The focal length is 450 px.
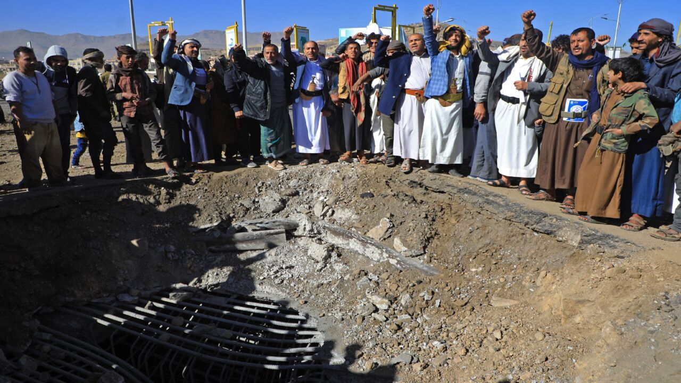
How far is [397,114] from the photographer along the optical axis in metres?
5.96

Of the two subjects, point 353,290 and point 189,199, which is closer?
point 353,290

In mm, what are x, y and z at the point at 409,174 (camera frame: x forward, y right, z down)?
(5977, 913, -229)

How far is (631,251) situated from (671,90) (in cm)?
148

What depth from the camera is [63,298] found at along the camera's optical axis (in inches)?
178

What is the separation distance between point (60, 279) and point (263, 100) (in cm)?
316

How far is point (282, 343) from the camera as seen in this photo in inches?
179

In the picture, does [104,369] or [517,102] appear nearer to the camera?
[104,369]

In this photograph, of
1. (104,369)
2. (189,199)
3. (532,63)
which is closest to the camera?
(104,369)

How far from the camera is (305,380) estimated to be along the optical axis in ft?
12.9

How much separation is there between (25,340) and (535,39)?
18.4 feet

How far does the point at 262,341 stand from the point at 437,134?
3.22 meters

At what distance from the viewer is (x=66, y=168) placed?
5.91 m

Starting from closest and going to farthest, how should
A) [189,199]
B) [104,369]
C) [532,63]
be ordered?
[104,369] < [532,63] < [189,199]

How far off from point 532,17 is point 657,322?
3076 mm

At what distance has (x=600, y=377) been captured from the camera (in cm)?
318

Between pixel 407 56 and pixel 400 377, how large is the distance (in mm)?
3804

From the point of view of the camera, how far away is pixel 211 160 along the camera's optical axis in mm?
6863

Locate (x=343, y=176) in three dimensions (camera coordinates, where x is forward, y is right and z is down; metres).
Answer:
(6.12, 0.04, -0.20)

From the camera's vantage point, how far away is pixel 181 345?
4.34m

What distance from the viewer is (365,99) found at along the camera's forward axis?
6164 mm

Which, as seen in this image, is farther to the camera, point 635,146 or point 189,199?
point 189,199

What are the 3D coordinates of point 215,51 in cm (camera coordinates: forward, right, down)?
(3731, -1037, -1156)
